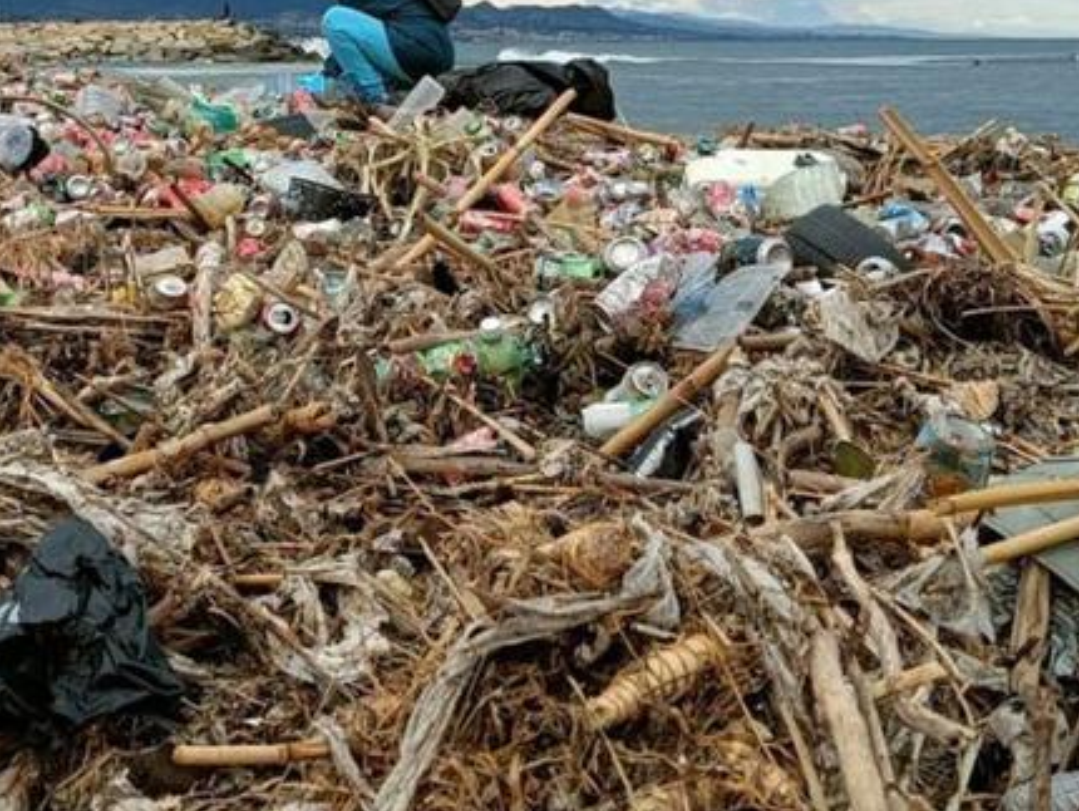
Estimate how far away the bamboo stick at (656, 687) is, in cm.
334.4
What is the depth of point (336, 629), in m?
4.012
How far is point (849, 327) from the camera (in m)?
5.355
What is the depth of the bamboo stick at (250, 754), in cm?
356.6
